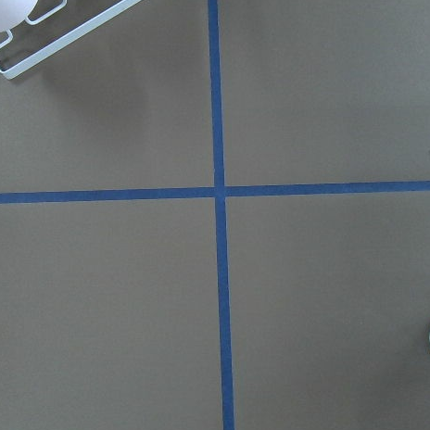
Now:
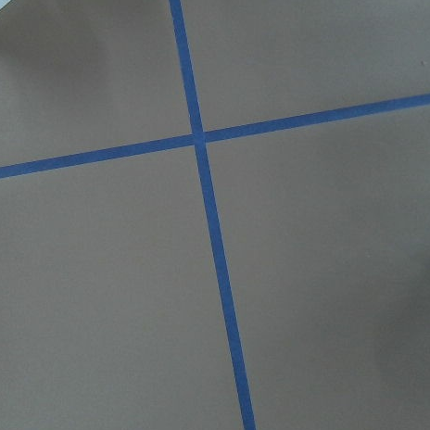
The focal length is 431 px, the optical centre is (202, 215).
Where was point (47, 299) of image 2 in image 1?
[58, 321]
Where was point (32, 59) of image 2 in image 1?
[80, 100]
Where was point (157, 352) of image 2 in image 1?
[152, 386]
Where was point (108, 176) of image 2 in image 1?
[132, 214]
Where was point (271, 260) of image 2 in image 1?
[270, 314]
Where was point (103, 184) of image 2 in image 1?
[126, 221]
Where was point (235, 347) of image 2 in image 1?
[227, 392]
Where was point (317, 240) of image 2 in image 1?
[316, 301]
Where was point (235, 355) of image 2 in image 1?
[226, 399]
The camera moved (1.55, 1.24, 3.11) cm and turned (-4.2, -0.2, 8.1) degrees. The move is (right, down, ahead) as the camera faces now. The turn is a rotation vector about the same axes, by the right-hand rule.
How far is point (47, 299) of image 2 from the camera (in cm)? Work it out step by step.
Match in image 1: (58, 321)
Lens distortion: small
Without the rotation = (58, 321) rotated by (4.2, 0.2, -8.1) degrees = (76, 307)
Shift in x = 76 - 47 = 29 px
Pixels from centre = 76 - 202 = -126 px
Depth = (focal length × move right - pixels from centre × move ahead) / shift = (431 × 1.55 - (-126) × 3.11) / 29 = (668.05 - (-391.86)) / 29 = 1059.91 / 29 = 36.5 cm
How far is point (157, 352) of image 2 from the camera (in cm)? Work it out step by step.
Match in image 1: (152, 386)
Lens distortion: small
Without the rotation = (152, 386) rotated by (4.2, 0.2, -8.1) degrees = (177, 355)
Shift in x = 177 - 157 = 20 px
Pixels from centre = 177 - 202 = -25 px
Depth = (focal length × move right - pixels from centre × move ahead) / shift = (431 × 1.55 - (-25) × 3.11) / 20 = (668.05 - (-77.75)) / 20 = 745.8 / 20 = 37.3 cm
